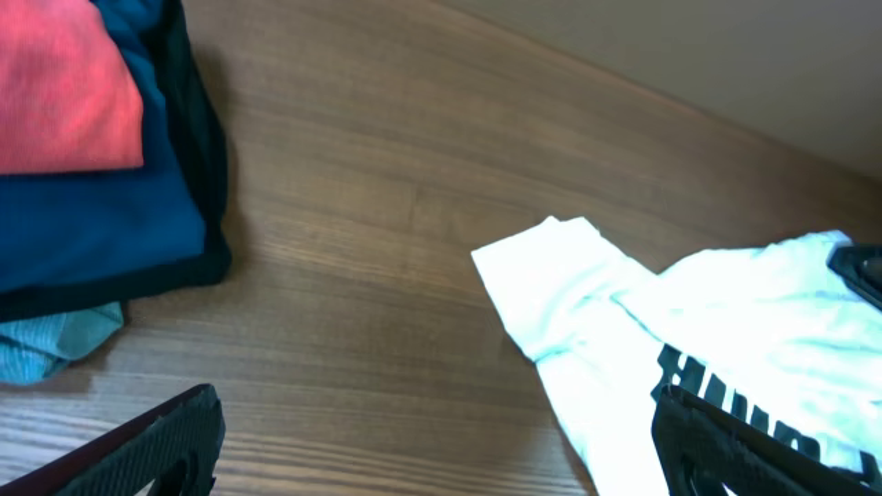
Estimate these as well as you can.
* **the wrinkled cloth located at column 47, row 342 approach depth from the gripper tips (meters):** 0.11
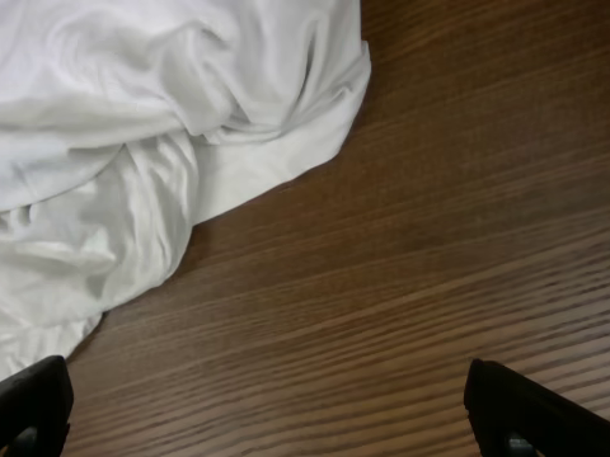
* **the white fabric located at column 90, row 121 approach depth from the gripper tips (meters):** 0.16
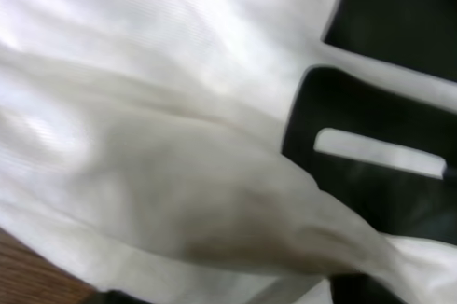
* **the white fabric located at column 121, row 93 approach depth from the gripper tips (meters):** 0.02
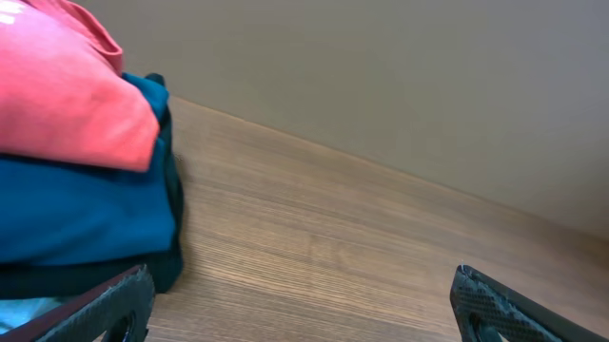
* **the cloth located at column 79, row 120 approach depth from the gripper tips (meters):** 0.10
